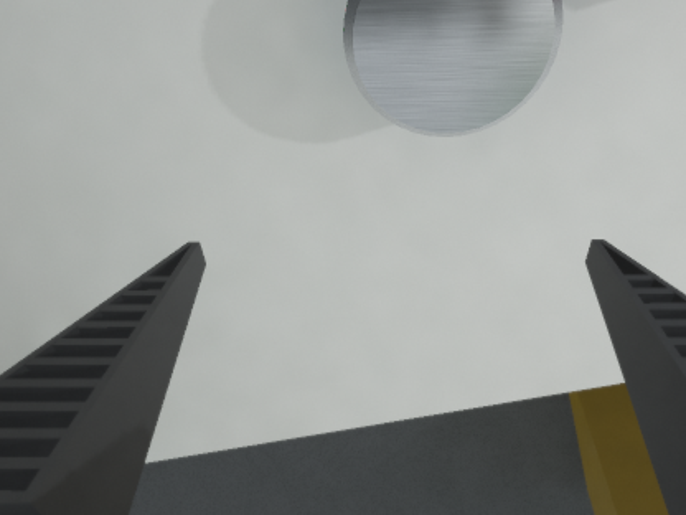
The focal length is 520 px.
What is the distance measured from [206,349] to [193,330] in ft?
0.065

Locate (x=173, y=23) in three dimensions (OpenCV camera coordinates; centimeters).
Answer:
(-7.5, -10.5, 23.2)

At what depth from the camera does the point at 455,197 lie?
28.0 cm

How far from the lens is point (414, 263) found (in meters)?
0.314

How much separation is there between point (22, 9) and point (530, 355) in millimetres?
352

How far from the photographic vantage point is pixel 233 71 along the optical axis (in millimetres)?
244

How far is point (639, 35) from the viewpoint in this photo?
0.707 ft

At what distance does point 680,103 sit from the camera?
234mm

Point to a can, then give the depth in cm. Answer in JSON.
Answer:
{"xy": [452, 22], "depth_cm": 18.7}

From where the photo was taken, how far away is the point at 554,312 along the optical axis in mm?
332

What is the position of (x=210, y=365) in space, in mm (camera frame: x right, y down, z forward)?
(-96, 79, 394)

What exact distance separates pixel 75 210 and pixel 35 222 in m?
0.028

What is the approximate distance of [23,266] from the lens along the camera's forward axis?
340 mm

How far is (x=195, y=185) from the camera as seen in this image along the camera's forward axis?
11.38 inches
